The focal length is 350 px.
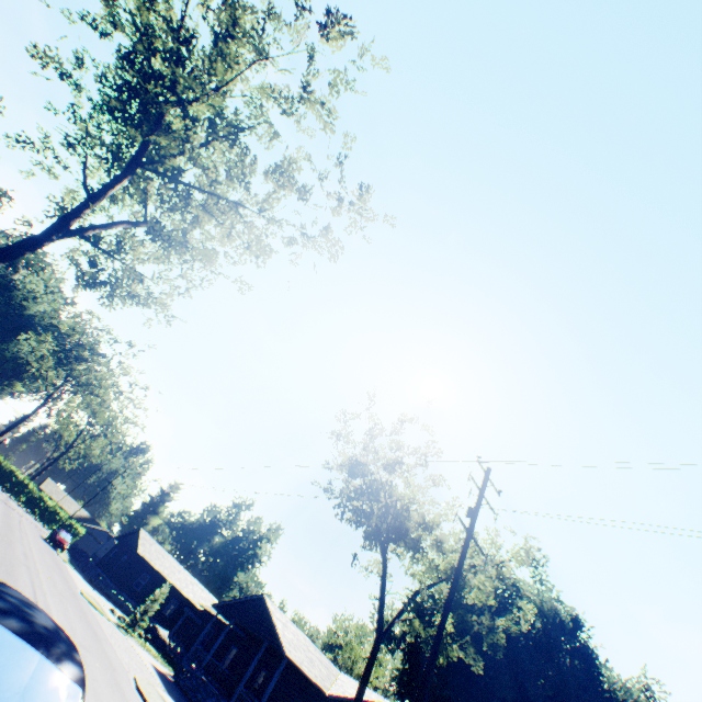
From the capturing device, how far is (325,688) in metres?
22.6

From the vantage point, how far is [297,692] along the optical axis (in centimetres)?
2467

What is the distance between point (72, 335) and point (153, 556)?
30.8 metres

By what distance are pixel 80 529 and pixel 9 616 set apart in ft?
260

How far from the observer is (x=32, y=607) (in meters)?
4.09

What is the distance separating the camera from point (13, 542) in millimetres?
21641

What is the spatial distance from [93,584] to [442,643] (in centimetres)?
3635

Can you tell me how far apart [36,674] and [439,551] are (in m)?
23.0

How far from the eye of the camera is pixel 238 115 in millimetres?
16922

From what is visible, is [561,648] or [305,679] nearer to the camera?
[305,679]

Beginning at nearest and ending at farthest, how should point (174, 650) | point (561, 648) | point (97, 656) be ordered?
point (97, 656), point (561, 648), point (174, 650)

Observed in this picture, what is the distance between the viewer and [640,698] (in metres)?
33.2

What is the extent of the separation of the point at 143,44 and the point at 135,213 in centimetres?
960

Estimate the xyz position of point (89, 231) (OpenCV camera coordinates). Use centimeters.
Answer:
(-1175, -535, 1577)

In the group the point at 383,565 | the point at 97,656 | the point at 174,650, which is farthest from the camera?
the point at 174,650

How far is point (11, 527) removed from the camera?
26969 millimetres

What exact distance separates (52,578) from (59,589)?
1.77m

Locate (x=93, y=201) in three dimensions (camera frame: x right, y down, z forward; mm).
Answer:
(-10964, -6382, 14961)

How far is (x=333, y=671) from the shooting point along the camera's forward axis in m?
27.3

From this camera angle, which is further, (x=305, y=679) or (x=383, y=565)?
(x=305, y=679)

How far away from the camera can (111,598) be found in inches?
1430

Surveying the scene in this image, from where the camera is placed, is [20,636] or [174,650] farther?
[174,650]

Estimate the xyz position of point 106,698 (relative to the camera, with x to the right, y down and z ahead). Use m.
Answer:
(-7.41, 10.54, 10.66)
